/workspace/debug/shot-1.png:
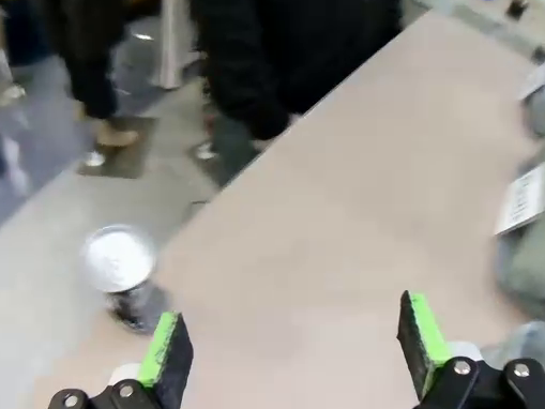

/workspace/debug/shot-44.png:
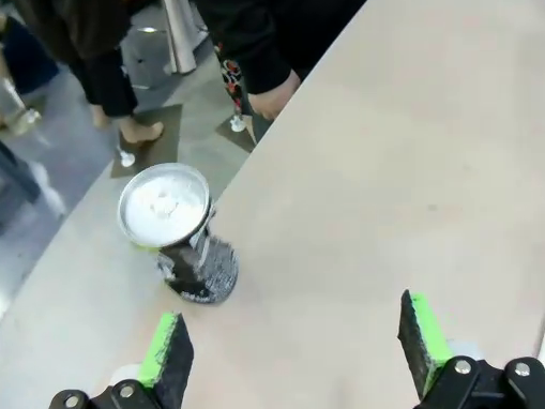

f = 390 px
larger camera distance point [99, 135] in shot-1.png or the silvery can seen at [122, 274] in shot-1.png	Point [99, 135] in shot-1.png
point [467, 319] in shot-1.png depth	36.0 cm
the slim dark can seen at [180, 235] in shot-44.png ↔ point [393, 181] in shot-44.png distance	20.1 cm
